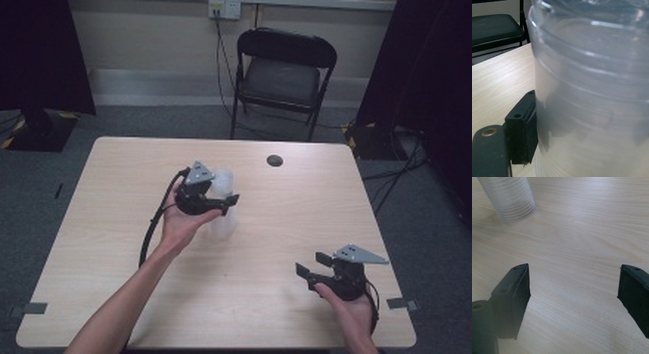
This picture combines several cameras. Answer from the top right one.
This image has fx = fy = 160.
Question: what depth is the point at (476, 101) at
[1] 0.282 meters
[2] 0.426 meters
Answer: 1

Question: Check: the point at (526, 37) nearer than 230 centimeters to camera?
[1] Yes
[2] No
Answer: 1

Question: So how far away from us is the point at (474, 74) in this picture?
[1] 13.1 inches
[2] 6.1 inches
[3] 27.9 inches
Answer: 1

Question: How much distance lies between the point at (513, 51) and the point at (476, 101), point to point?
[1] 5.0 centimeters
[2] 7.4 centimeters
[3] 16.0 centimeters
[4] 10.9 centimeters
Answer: 3

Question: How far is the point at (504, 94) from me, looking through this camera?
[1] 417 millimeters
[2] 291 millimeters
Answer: 2

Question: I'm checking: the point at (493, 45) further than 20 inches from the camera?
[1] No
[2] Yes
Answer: 2

